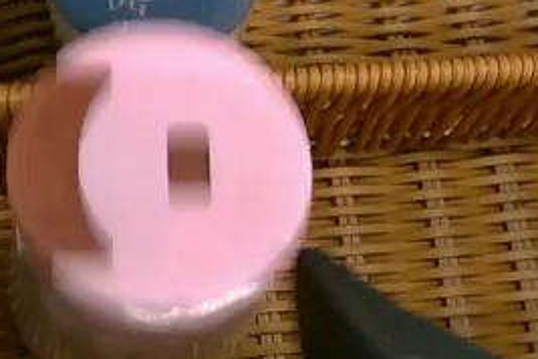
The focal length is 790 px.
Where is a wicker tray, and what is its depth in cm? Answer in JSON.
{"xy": [534, 19], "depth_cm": 24.9}
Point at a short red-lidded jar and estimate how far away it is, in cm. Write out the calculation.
Position in the image: (158, 150)
Edges: (15, 214), (305, 214)
Apparent span = 305 - 15 = 290 px
Real span ≈ 4.4 cm
Distance = focal length * real span / apparent span = 790 * 4.4 / 290 = 12.0 cm
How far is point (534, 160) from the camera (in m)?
0.236
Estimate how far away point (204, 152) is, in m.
0.121
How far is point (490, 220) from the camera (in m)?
0.231
